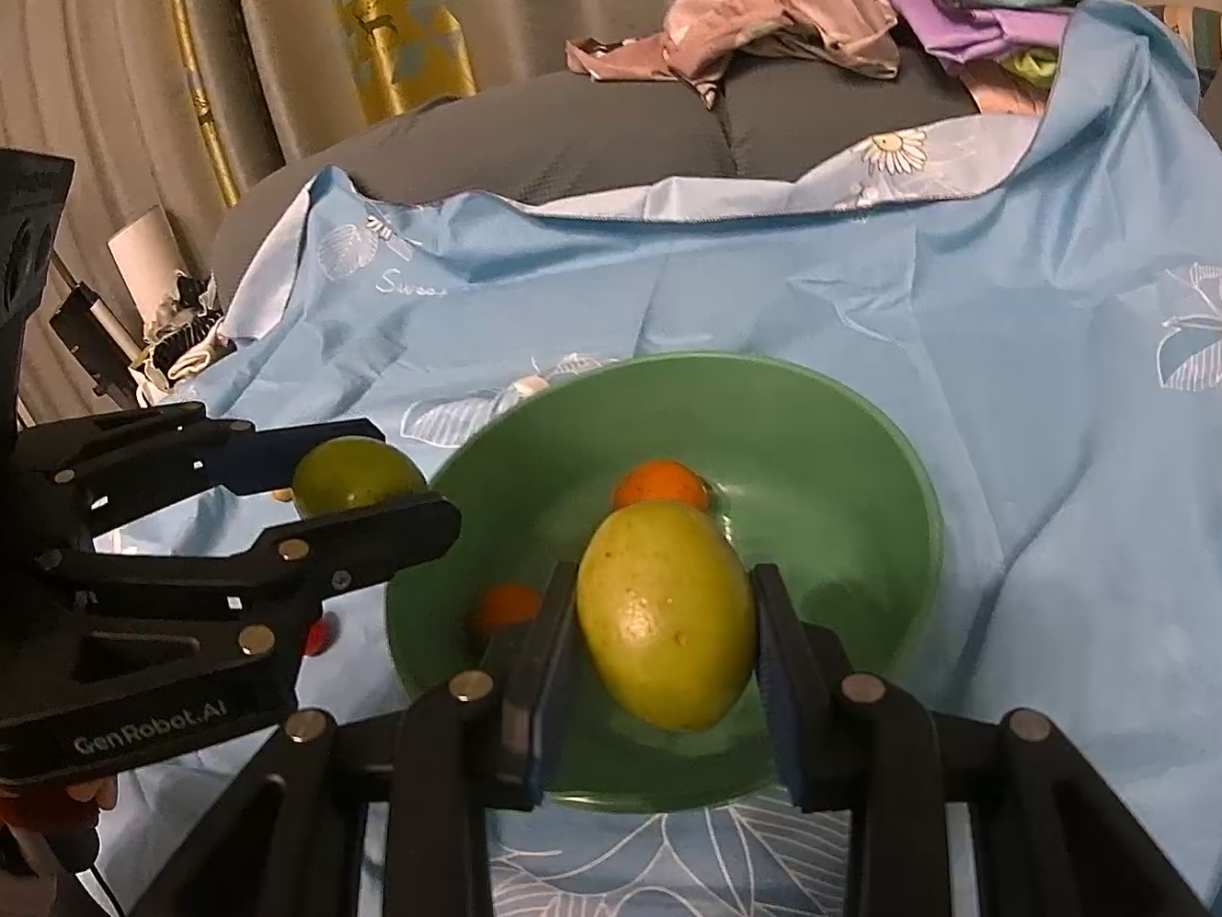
[request] Judging by the image, how wide do you think the yellow-green fruit is?
[reply] The width of the yellow-green fruit is 31 mm.
[request] Distance from the green bowl located at (854, 427) to the small orange located at (661, 484)?
[reply] The small orange and the green bowl are 92 mm apart.
[request] From the camera's point of view, is the yellow-green fruit or the small orange farther away?
[reply] When the small orange and the yellow-green fruit are compared by camera distance, the farther is the small orange.
[request] How far off is the green bowl from whoever took this picture?
[reply] The estimated depth of the green bowl from the camera is 226 mm.
